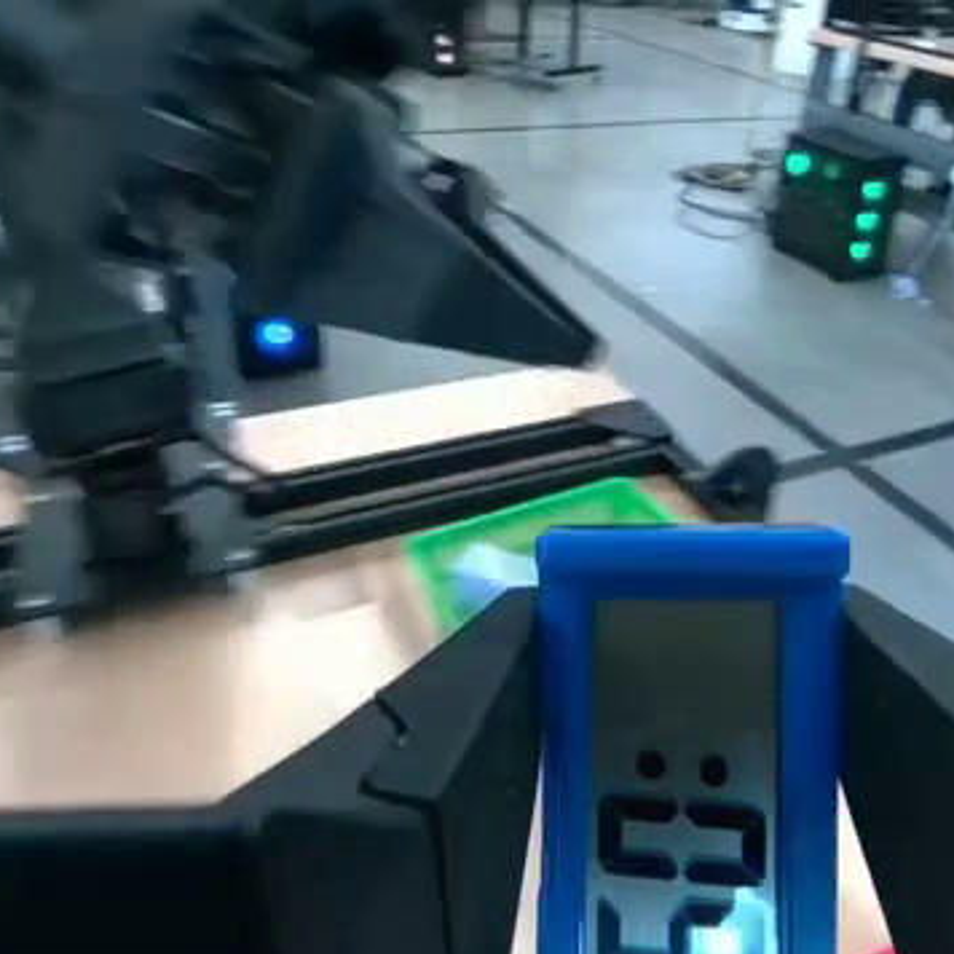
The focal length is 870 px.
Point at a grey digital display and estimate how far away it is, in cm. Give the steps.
Position in the image: (687, 652)
Edge pixels: (592, 780), (774, 784)
Size in pixels = √((774 − 592)² + (784 − 780)²) = 182 px
True size ≈ 2.0 cm
Depth = focal length × true size ÷ size in pixels = 870 × 2.0 ÷ 182 = 9.6 cm
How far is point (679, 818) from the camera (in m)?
0.095
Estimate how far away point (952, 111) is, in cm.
325.1
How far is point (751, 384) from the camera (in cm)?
267.9
